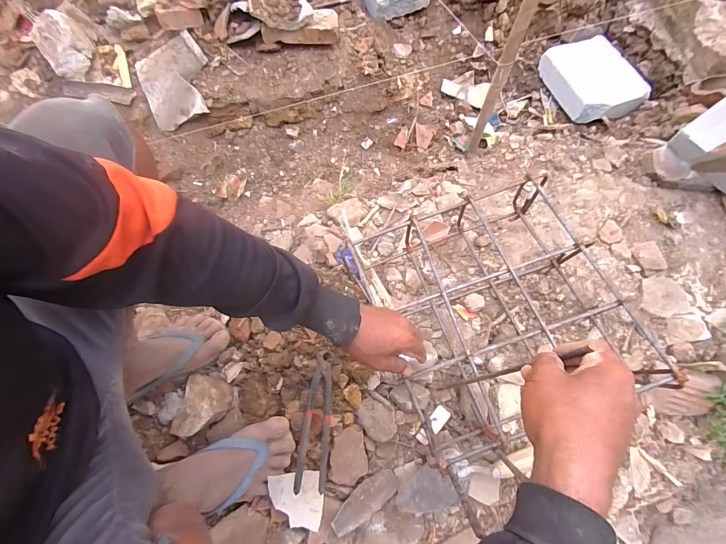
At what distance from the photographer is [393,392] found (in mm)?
639

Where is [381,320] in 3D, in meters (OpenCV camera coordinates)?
(0.024, 0.063, 0.444)

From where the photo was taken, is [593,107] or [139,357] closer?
[139,357]

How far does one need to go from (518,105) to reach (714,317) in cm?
81.3

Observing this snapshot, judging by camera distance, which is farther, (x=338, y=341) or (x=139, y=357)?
(x=139, y=357)

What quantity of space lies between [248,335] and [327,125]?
0.732 meters

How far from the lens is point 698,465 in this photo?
64.8 cm

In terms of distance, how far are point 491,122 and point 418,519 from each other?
1088 millimetres

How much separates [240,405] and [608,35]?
5.153 feet

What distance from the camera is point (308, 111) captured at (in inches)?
41.08

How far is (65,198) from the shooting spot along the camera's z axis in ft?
0.809

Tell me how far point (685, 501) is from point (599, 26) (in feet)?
4.549

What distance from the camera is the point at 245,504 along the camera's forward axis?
60.7cm

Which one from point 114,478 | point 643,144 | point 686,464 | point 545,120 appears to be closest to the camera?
point 114,478

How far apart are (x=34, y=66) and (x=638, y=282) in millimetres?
1682

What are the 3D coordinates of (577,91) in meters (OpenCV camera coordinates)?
(0.645, -0.544, 1.019)

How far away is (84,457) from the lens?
0.310 meters

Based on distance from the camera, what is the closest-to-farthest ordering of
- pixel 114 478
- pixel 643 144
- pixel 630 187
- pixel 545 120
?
1. pixel 114 478
2. pixel 630 187
3. pixel 643 144
4. pixel 545 120

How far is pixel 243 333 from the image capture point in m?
0.680

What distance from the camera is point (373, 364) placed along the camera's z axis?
43.9 centimetres

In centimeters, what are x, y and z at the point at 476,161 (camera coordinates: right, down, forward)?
(29.2, -28.3, 87.1)

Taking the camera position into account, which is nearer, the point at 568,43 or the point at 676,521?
the point at 676,521

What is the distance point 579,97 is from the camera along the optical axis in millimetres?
1014
